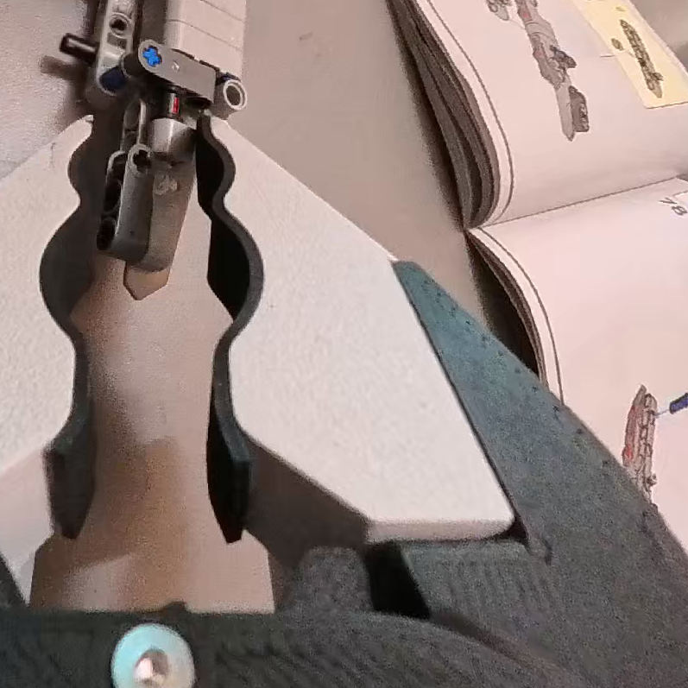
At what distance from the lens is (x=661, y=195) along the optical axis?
0.29m

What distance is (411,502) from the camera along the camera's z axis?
0.07 metres

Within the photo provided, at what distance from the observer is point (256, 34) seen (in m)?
0.19

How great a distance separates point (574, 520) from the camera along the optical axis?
3.01 inches

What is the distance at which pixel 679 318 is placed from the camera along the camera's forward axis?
0.910 feet

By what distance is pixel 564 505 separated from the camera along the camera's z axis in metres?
0.08

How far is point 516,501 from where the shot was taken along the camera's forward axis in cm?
7.7
